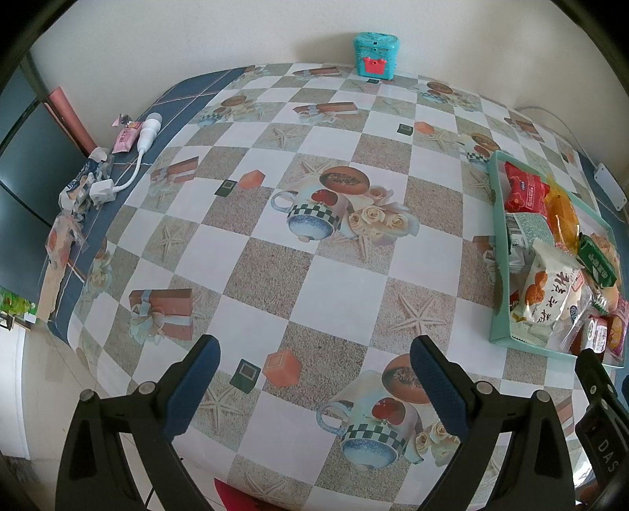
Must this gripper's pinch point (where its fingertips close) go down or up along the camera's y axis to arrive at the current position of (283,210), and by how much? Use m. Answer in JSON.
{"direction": "up", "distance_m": 0.095}

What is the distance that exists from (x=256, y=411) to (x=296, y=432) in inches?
1.42

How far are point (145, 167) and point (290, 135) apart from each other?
255mm

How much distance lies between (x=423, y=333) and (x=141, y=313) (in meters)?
0.276

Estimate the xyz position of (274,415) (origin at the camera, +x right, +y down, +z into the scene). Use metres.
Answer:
(-0.030, 0.113, 0.163)

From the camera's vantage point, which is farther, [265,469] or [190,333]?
[190,333]

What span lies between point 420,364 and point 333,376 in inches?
3.61

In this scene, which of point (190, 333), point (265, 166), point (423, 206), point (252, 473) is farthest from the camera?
point (265, 166)

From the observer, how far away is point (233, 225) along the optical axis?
0.236 m

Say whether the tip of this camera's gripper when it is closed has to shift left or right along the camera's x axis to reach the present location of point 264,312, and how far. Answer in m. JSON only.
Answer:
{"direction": "left", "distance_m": 0.041}

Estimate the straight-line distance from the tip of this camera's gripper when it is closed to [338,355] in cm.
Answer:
6.1

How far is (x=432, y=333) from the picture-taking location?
176 millimetres

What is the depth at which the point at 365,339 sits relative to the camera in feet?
0.596

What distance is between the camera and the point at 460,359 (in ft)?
0.540

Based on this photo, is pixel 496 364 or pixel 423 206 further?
pixel 423 206

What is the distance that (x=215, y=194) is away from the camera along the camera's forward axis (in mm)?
257

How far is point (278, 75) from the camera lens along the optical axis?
0.379m

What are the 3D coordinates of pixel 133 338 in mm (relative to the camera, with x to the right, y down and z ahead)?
(-192, 72, 199)

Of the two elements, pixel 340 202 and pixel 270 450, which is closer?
pixel 270 450

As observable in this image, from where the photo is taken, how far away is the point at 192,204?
0.256 meters

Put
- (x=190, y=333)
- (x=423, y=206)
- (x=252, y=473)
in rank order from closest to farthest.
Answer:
1. (x=252, y=473)
2. (x=190, y=333)
3. (x=423, y=206)

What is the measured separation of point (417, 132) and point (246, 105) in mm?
283

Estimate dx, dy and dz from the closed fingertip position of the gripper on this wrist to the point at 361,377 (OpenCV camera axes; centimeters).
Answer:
(3.7, 4.8, 4.0)

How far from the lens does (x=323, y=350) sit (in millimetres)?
182

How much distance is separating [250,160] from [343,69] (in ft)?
1.055

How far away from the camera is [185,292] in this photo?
0.213 metres

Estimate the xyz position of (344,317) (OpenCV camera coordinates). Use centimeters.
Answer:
(2.5, 3.8, 19.0)
